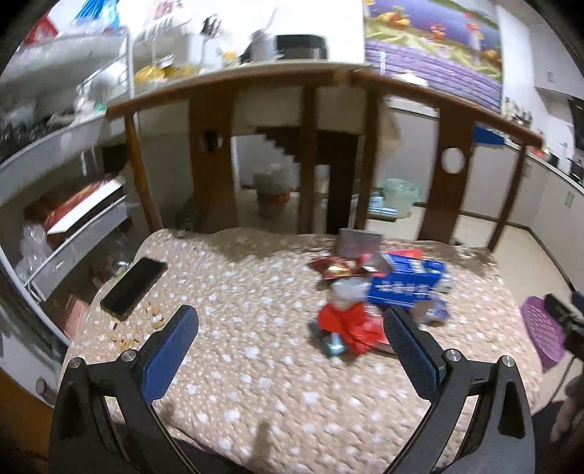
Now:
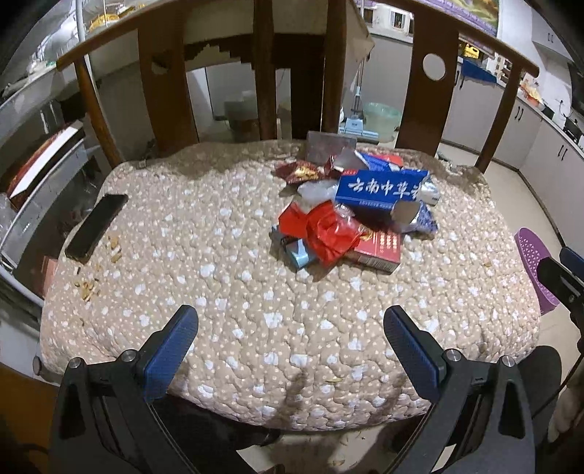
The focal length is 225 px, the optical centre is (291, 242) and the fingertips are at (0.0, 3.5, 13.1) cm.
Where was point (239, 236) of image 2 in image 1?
[281, 325]
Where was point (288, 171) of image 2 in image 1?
[323, 266]
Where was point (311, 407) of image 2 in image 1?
[336, 465]
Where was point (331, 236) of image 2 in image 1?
[361, 332]
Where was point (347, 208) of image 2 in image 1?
[375, 306]
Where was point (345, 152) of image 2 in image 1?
[374, 254]
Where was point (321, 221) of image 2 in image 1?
[353, 319]
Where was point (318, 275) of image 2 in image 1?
[348, 362]
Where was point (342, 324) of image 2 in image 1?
[367, 401]
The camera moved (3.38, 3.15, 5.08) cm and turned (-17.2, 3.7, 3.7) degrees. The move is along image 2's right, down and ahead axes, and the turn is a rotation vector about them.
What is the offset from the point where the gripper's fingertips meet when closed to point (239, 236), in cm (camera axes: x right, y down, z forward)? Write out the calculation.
Match in image 1: (281, 325)
Lens distortion: small
Corrected for the turn = (281, 325) rotated by (17.2, -3.7, -3.7) degrees = (270, 255)
Parallax in x = 270 - 239 = 31 px
Pixels from centre = 270 - 291 = -21 px
Depth = (focal length × move right - pixels from centre × move ahead) / parallax = (225 × 3.38 - (-21) × 5.08) / 31 = (760.5 - (-106.68)) / 31 = 867.18 / 31 = 28.0 cm
Right of the camera = (x - centre x) × depth / focal length = (239 - 291) × 28.0 / 225 = -6.5 cm
Down from the camera = (y - centre y) × depth / focal length = (236 - 242) × 28.0 / 225 = -0.7 cm
Offset = (right, down, depth) - fingertips = (-6.5, -0.7, 28.0) - (0.0, 3.5, 13.1) = (-6.5, -4.2, 14.9) cm
Between the fingers? no
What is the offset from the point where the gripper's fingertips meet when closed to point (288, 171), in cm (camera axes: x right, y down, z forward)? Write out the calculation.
Match in image 1: (323, 266)
Lens distortion: too large to triangulate
Depth by eye ≈ 34.2 cm
Right of the camera ≈ -0.4 cm
Down from the camera ≈ -11.2 cm
Offset = (right, down, depth) - fingertips = (-0.4, -11.2, 34.2) - (0.0, 3.5, 13.1) = (-0.4, -14.7, 21.1) cm
Between the fingers? no
